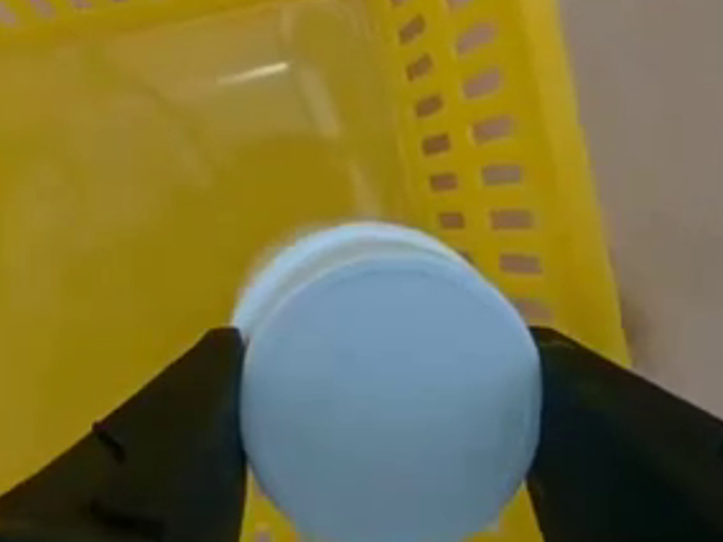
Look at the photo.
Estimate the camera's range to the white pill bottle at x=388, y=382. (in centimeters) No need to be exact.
9cm.

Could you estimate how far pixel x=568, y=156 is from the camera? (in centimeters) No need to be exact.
11cm.

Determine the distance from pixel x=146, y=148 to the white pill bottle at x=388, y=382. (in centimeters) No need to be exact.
9cm.

